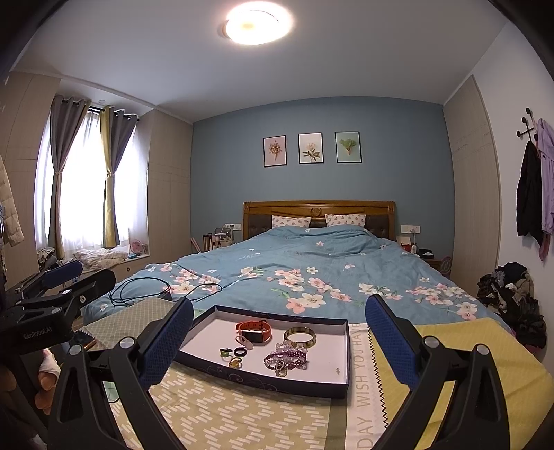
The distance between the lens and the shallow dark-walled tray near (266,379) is 0.24 m.
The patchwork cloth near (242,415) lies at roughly 0.20 m from the camera.
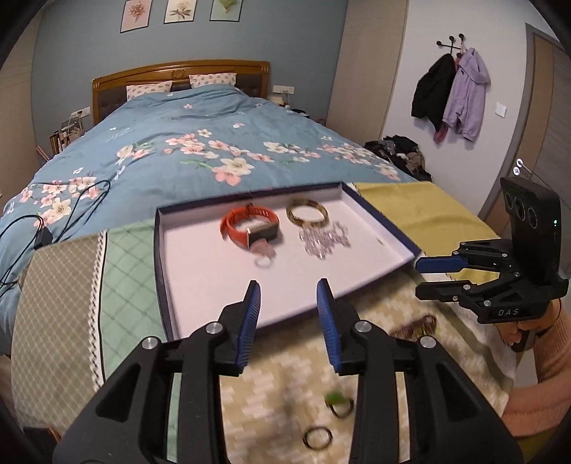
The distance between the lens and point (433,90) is 1.12 m.
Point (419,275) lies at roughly 0.26 m from the camera.
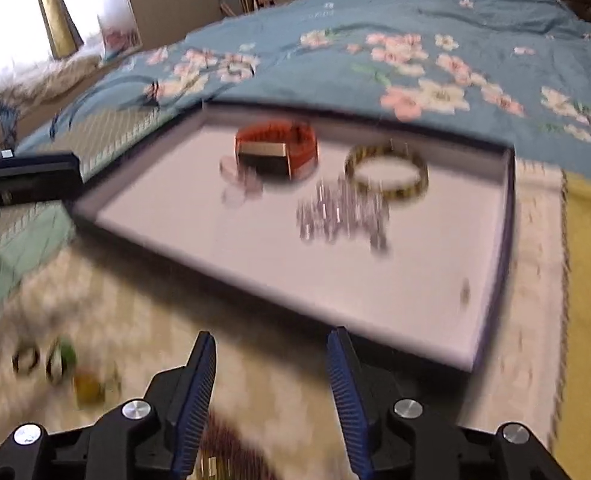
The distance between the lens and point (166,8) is 2.14 m.
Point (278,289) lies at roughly 0.21 m from the camera.
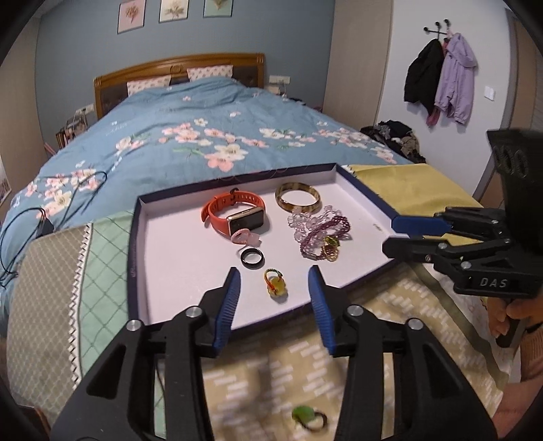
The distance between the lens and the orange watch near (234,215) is 0.21 m.
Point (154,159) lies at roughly 0.45 m from the camera.
